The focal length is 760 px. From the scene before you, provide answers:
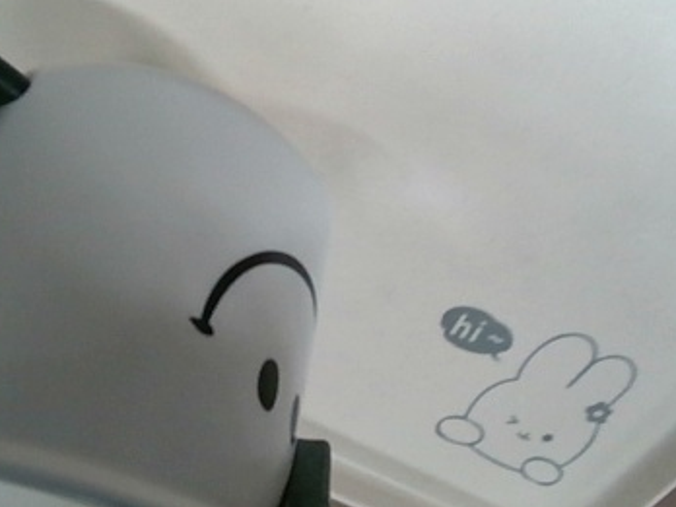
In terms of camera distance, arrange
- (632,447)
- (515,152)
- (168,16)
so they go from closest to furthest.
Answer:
1. (168,16)
2. (515,152)
3. (632,447)

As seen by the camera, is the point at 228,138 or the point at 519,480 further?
the point at 519,480

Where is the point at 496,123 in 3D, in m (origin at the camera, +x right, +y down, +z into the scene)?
(0.046, -0.038, 0.217)

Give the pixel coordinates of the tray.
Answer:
[566,101]

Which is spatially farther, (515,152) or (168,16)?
(515,152)

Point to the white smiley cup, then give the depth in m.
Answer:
(121, 278), 0.119 m

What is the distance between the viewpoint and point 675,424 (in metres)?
0.283

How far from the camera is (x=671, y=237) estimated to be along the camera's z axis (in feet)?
0.794

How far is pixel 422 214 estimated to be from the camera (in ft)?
0.756

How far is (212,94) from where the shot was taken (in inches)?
6.55

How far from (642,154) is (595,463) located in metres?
0.126

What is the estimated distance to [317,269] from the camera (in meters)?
0.164

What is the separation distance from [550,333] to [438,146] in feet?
0.267

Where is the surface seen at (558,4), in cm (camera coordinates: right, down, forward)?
(5.9, -6.7, 20.1)

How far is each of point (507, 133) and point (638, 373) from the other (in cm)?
10.8

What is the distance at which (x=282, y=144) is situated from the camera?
175mm

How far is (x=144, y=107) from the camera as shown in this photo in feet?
0.479

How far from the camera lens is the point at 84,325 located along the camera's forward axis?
4.44 inches

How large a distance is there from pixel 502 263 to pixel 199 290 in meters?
0.138
